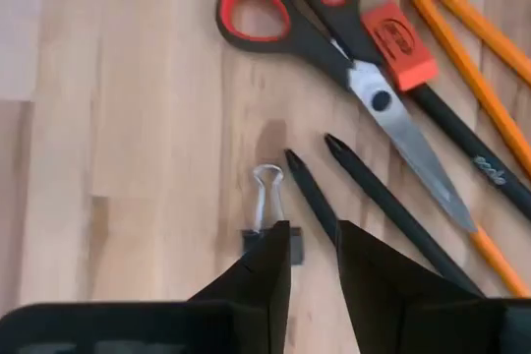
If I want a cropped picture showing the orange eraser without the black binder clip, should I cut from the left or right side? left
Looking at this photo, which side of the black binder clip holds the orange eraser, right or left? right
